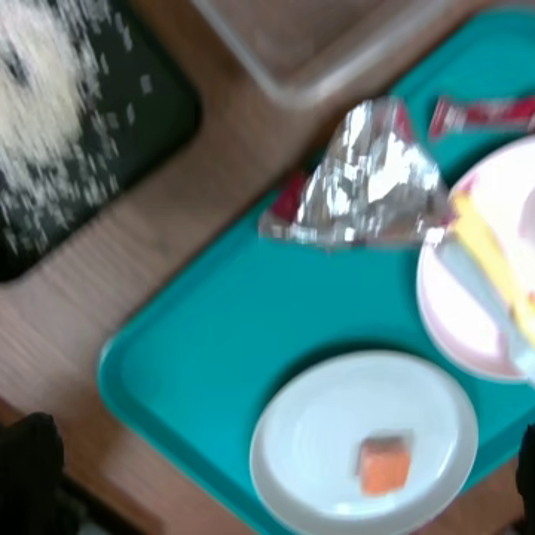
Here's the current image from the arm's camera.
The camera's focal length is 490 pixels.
Query: Is 40 centimetres more than the distance from the fingertips to the orange food square? True or false?
Result: True
Query: What's the spacing between the jaw tips and the foil near (370,201)?
Result: Around 23.8 centimetres
Query: lateral delta fingertips to the plate near (376,393)
Result: 6.9 centimetres to the right
Query: how far forward along the approach axis is the plate near (376,393) relative to the finger tips
Result: Around 23.6 centimetres
